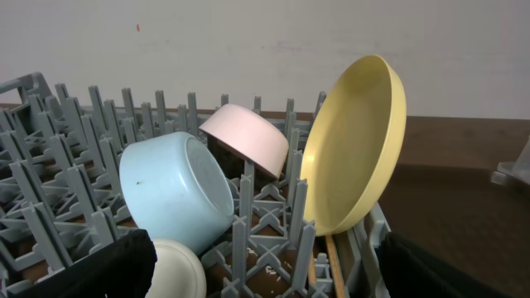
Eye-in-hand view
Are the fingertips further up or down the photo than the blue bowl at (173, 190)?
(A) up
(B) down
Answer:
(B)
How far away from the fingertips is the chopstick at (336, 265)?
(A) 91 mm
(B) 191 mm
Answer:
(B)
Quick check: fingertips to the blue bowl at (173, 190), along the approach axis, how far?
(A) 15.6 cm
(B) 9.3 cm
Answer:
(B)
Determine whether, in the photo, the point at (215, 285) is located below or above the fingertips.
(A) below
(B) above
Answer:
(A)
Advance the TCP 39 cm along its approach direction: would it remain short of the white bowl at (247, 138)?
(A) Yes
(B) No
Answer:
(B)
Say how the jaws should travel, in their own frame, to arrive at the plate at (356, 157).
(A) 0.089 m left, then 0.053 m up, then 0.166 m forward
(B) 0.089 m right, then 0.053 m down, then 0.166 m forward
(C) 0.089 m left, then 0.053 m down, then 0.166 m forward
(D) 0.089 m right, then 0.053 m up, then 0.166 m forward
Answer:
(B)
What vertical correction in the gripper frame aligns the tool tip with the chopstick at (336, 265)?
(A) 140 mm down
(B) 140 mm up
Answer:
(A)
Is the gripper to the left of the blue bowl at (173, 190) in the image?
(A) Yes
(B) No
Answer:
(B)
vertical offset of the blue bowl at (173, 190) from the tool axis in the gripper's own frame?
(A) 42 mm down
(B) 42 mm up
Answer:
(A)
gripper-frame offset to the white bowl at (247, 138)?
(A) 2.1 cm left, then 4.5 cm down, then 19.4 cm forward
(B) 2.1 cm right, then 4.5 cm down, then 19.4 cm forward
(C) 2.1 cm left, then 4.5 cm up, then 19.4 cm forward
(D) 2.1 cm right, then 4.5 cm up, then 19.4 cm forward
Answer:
(A)
